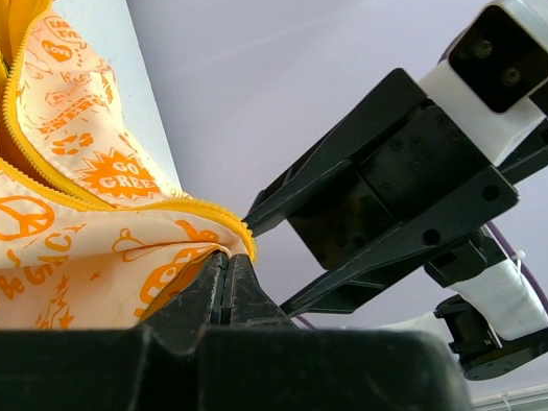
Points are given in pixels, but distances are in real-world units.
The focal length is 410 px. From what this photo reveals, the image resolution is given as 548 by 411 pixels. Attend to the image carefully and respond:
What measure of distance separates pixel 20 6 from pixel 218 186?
514 mm

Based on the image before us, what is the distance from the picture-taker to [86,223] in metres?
0.163

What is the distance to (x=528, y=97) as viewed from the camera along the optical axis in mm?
194

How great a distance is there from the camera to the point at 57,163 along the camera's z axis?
267mm

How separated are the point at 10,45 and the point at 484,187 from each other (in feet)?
1.229

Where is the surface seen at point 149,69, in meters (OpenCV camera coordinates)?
(-0.260, -0.284, 0.844)

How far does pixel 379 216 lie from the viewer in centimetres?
22.4

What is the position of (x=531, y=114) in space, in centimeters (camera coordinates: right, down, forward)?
(11.8, -4.2, 19.6)

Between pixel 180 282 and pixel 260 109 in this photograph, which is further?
pixel 260 109

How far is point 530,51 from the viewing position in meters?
0.182

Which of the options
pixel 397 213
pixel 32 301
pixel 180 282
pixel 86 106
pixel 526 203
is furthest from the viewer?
pixel 526 203

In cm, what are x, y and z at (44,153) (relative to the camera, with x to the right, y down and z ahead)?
(-15.5, -3.5, 26.6)

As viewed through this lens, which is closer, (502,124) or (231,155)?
(502,124)

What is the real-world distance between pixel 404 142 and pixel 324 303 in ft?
0.296

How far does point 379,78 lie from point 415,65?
71 millimetres

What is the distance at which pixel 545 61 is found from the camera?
0.180m

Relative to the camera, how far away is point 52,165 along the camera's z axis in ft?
0.863

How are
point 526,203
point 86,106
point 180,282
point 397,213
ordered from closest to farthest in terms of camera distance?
1. point 180,282
2. point 397,213
3. point 86,106
4. point 526,203

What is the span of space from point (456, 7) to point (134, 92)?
61.5cm

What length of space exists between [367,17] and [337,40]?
71 mm

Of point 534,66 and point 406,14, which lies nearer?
point 534,66

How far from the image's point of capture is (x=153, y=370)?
0.136 ft

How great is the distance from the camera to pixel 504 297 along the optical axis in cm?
42.8
